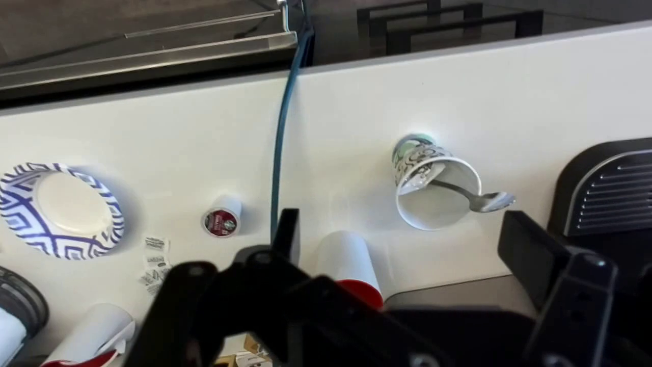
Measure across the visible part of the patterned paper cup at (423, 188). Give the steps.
True size ≈ 8.5 cm
Edges: (403, 219), (449, 152)
Size in the image = √((449 - 403)² + (219 - 152)²) = 81 px
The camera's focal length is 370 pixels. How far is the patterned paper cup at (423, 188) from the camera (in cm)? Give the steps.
Distance from the camera = focal length · true size / size in the image = 370 · 8.5 / 81 = 38.8 cm
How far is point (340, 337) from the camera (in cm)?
7.9
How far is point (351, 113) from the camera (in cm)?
45.9
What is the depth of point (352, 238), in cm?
52.6
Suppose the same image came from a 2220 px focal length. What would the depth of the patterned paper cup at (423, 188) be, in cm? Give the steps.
Distance from the camera = focal length · true size / size in the image = 2220 · 8.5 / 81 = 233.0 cm
